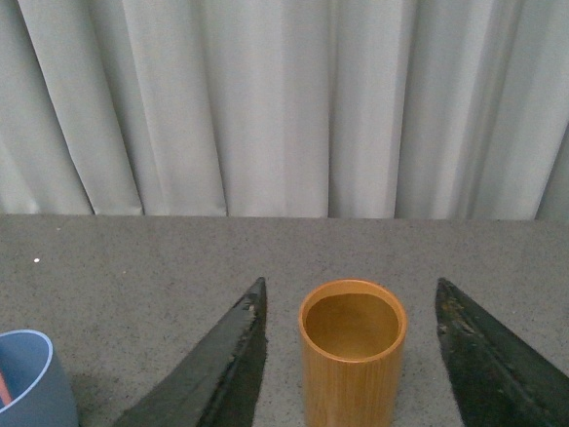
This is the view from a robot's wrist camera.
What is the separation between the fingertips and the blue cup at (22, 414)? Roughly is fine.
Around 31 cm
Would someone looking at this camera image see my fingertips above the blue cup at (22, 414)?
Yes
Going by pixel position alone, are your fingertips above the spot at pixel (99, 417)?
Yes
